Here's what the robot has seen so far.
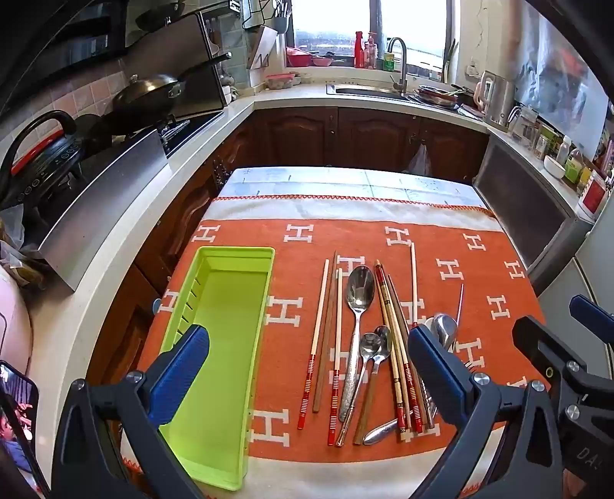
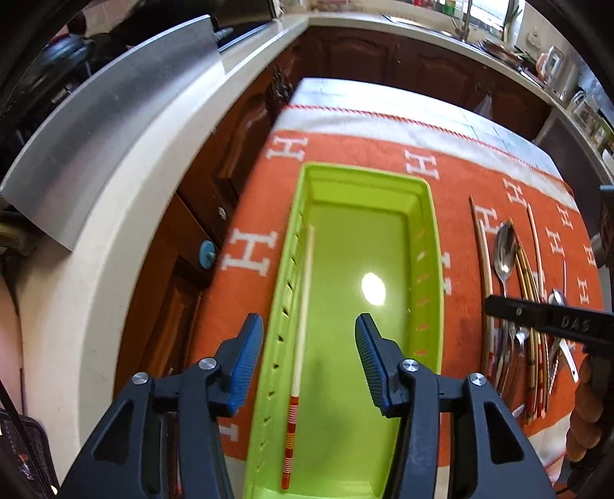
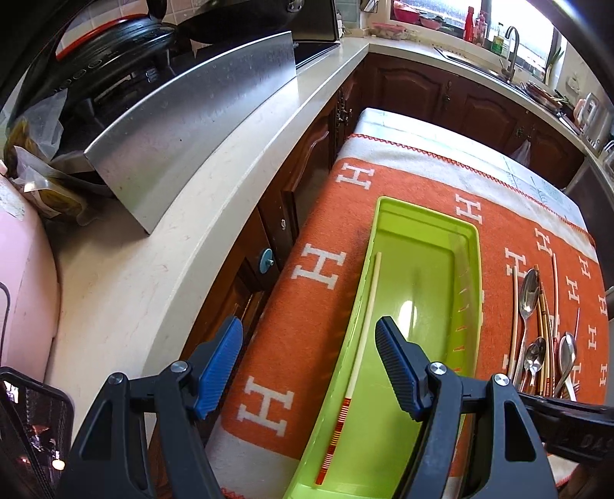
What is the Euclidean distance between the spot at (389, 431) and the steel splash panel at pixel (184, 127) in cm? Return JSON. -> {"answer_cm": 31.9}
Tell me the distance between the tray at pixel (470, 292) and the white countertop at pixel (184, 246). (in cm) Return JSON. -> {"answer_cm": 25.1}
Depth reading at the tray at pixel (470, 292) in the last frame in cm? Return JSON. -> {"answer_cm": 18.7}
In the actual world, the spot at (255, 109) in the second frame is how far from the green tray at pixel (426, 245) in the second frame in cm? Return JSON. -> {"answer_cm": 38.6}
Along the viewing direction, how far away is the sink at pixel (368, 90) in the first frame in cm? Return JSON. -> {"answer_cm": 99.5}
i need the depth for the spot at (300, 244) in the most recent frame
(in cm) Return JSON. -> {"answer_cm": 26.5}
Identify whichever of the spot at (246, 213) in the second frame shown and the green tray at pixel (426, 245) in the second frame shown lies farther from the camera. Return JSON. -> {"answer": "spot at (246, 213) in the second frame shown"}
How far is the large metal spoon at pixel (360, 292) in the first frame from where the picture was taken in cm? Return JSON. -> {"answer_cm": 30.7}
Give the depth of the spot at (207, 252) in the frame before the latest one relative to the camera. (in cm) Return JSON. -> {"answer_cm": 29.3}
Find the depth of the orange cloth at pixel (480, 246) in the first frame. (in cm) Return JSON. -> {"answer_cm": 37.7}
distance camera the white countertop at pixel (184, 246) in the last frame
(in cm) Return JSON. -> {"answer_cm": 15.2}
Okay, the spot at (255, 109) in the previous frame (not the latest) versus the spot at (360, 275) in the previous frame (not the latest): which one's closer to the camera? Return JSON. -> {"answer": "spot at (360, 275) in the previous frame (not the latest)"}
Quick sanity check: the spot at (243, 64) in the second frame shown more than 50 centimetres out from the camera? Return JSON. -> {"answer": false}
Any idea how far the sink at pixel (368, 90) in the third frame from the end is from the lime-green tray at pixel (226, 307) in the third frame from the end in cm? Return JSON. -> {"answer_cm": 127.4}
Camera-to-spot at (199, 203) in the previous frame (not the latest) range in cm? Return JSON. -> {"answer_cm": 26.4}
